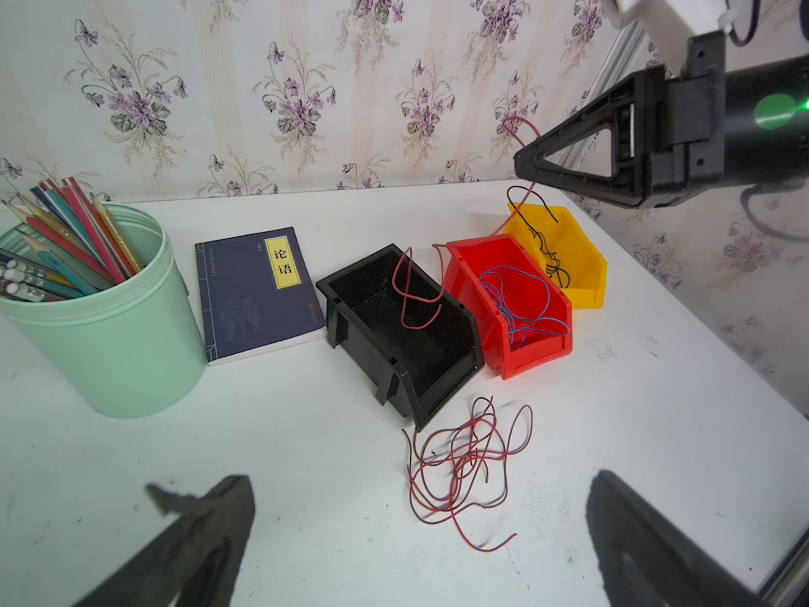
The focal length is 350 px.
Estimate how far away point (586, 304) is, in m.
0.544
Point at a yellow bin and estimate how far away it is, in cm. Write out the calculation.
Pixel: (589, 265)
Edge pixels: (517, 202), (604, 296)
Span in the image = sqrt((604 - 517)**2 + (296 - 202)**2) = 128 px
Real span ~ 20.0 cm
Distance from the camera = focal length * real span / span in the image = 350 * 20.0 / 128 = 54.7 cm
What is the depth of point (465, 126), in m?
0.725
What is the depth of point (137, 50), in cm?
43.7
